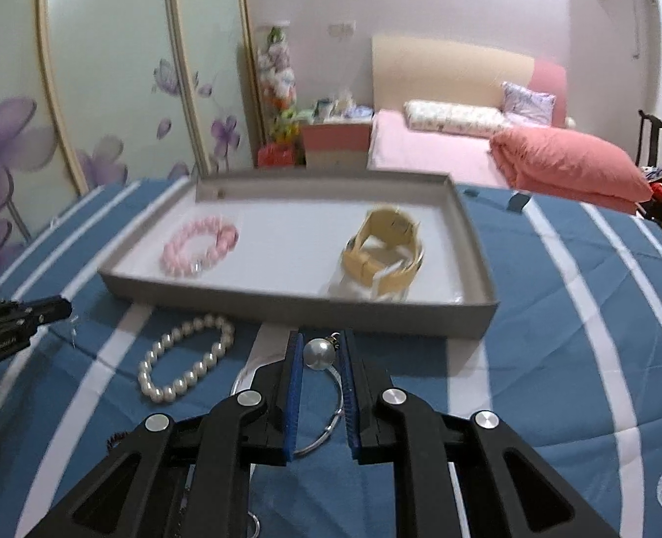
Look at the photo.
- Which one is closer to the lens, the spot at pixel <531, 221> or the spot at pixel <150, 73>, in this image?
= spot at pixel <531, 221>
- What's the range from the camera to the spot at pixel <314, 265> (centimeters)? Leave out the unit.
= 26.2
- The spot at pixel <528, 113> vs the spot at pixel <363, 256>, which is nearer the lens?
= spot at pixel <363, 256>
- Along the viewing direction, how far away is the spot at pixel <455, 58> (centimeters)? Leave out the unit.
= 155.3
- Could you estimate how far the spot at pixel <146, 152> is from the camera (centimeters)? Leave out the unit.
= 109.8
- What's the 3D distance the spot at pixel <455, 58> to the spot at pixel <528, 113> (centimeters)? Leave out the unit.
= 61.7
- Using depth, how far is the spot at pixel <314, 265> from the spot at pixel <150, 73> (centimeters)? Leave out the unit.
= 139.8
